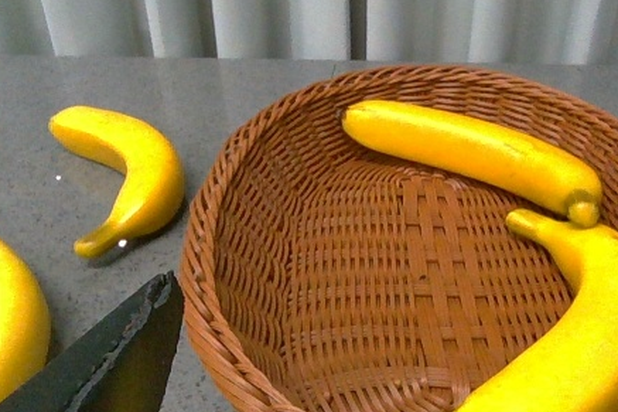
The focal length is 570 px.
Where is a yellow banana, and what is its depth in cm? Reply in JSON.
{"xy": [498, 156], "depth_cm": 36.0}
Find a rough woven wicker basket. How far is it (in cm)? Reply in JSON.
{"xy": [361, 285], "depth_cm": 30.6}
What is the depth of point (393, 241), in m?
0.338
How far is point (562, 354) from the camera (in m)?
0.219
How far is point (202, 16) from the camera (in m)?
0.665
